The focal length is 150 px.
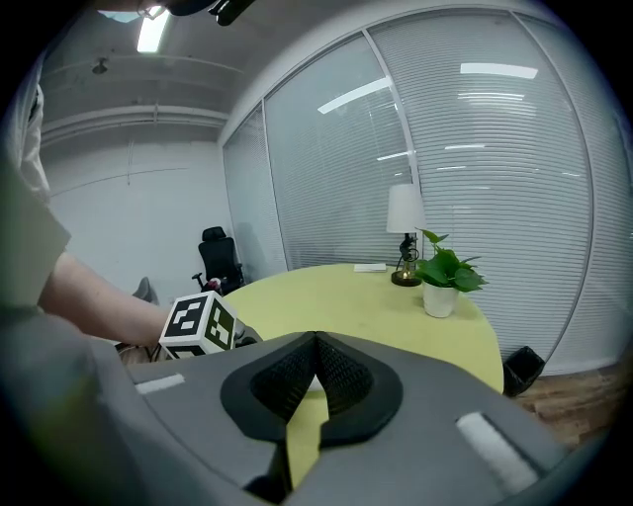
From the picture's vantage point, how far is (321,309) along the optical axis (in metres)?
0.47

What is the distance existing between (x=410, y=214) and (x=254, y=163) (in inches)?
59.96

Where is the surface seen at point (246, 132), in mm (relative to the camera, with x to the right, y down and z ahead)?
(-787, -1371, 1310)

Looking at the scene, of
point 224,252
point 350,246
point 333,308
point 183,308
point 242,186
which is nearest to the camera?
point 183,308

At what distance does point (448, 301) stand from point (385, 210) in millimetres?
586

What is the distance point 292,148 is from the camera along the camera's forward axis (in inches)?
39.85

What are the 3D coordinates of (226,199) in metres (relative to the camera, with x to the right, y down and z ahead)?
(-1.320, -0.820, 1.929)

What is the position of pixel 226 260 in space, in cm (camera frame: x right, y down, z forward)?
(-127.7, 7.7, 191.2)

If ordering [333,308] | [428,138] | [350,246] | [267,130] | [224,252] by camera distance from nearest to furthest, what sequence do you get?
[333,308], [428,138], [350,246], [267,130], [224,252]

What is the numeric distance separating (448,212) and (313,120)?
3.387 ft

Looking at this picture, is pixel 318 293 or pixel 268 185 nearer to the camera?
pixel 318 293

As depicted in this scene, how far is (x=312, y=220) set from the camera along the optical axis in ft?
3.52

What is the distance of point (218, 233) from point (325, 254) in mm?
1675

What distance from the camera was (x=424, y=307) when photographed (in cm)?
35.9

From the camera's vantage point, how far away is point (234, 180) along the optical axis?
65.05 inches

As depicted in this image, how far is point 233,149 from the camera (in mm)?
1535

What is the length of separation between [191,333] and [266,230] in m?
1.44

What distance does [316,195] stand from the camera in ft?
3.26

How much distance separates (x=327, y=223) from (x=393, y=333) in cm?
80.2

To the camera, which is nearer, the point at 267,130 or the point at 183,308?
the point at 183,308

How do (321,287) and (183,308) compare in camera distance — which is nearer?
(183,308)

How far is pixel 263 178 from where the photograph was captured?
129.2 centimetres

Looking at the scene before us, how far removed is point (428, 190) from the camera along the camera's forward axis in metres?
0.60
